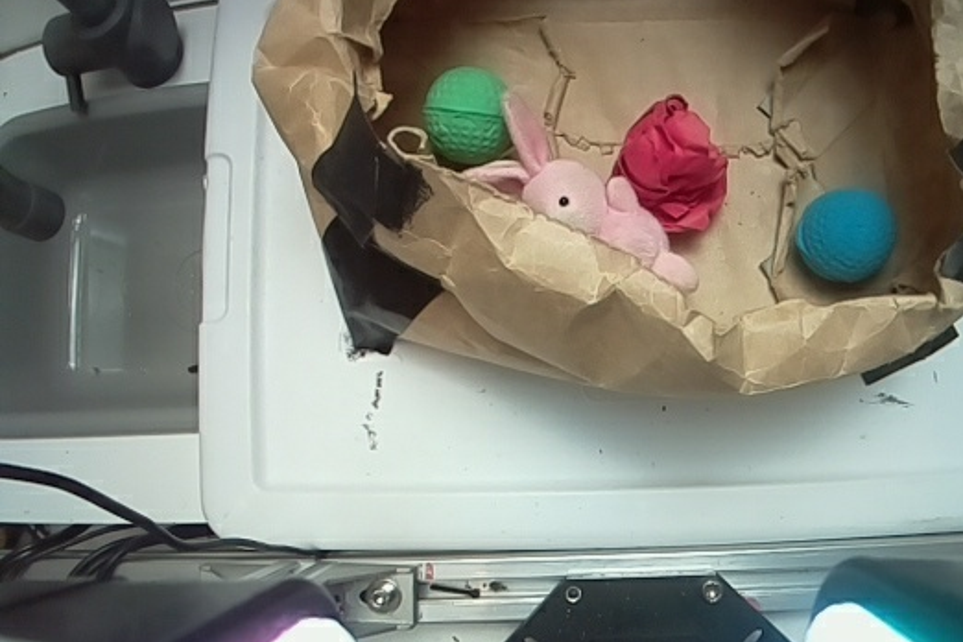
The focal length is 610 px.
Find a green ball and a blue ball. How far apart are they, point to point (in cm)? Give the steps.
Green ball: at (469, 115), depth ≈ 26.0 cm
Blue ball: at (849, 237), depth ≈ 25.5 cm
Offset across the image ≈ 17.1 cm
Depth offset = 26.0 - 25.5 = 0.5 cm
Total distance = sqrt(offset across the image^2 + depth offset^2) = sqrt(17.1^2 + 0.5^2) = 17.1 cm
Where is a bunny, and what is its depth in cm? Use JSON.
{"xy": [585, 196], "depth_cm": 24.9}
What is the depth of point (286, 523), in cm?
28.9
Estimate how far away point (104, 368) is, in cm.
33.2
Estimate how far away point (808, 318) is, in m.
0.190
